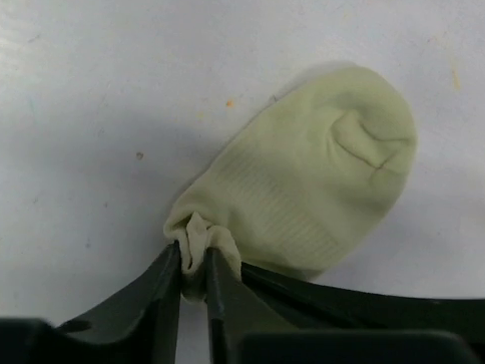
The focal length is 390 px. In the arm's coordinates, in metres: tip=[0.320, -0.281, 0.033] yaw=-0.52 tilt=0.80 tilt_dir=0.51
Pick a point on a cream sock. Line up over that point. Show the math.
Cream sock: at (310, 175)
Going straight down, the gripper lands at: (194, 254)
Offset right in the picture ≈ 0.062 m
Offset up in the picture ≈ 0.025 m
Picture right, in the arm's axes = (cos(yaw), sin(yaw)) = (cos(-0.52), sin(-0.52)) = (0.868, -0.497)
Picture up, in the arm's axes = (-sin(yaw), cos(yaw)) = (0.497, 0.868)
Move = offset right · picture right + offset up · picture up = 0.062 · (0.868, -0.497) + 0.025 · (0.497, 0.868) = (0.066, -0.009) m
New position = tip + move = (0.320, -0.281) + (0.066, -0.009) = (0.386, -0.290) m
Length of the move = √(0.066² + (-0.009)²) = 0.067 m
Lined up already (within 0.02 m)? 0.067 ≥ 0.02, so no
